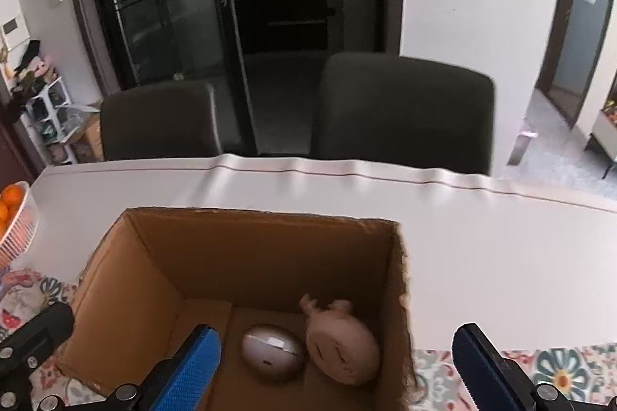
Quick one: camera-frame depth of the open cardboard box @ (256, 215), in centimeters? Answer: 21.3 centimeters, roughly.
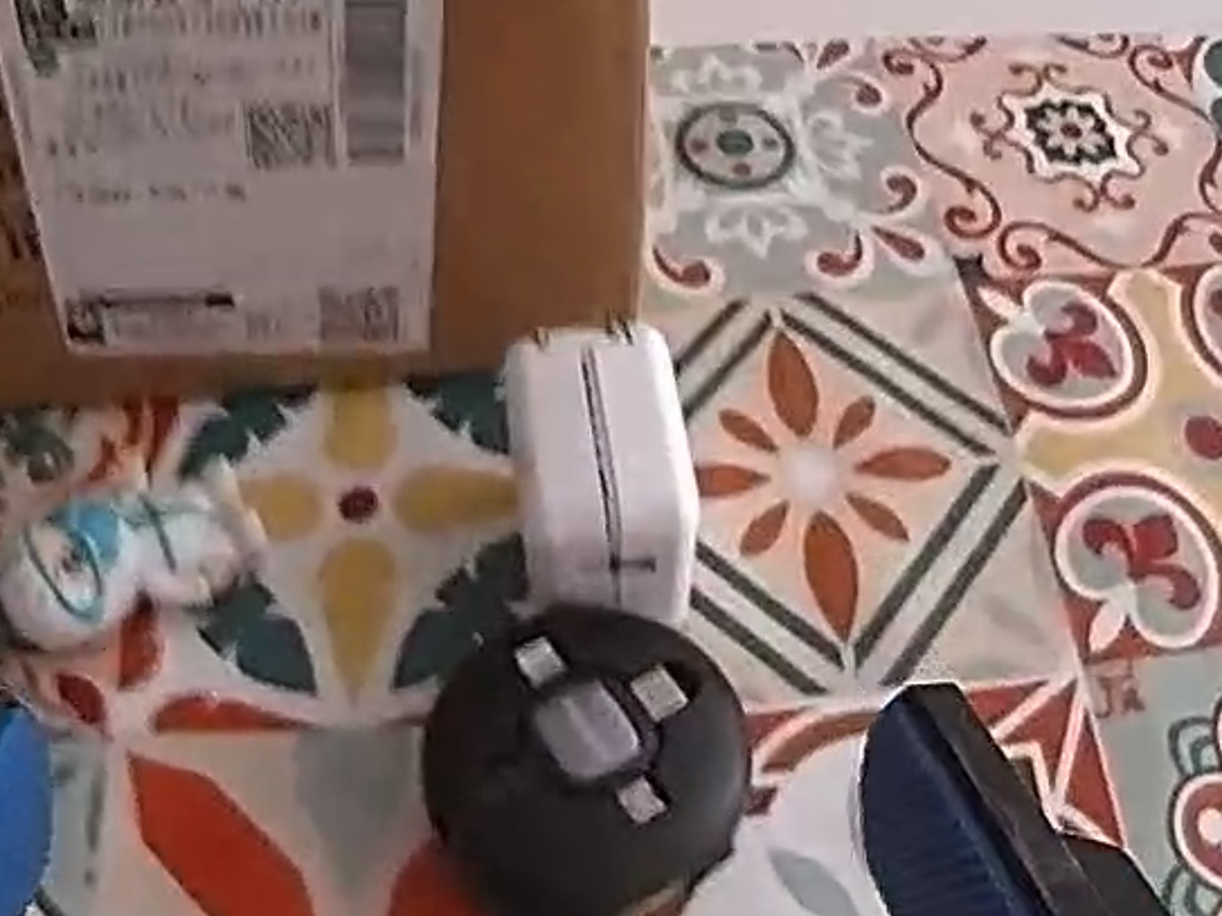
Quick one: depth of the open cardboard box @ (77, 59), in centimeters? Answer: 22.3 centimeters, roughly.
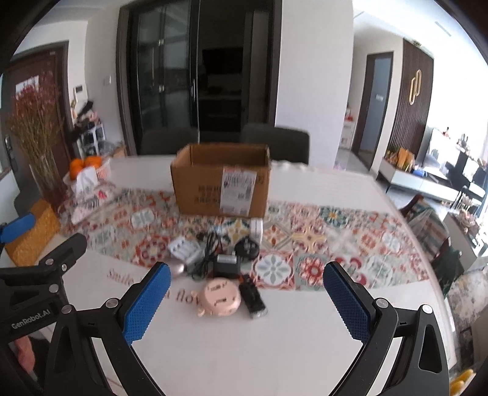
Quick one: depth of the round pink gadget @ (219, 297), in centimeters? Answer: 28.9 centimeters, roughly.
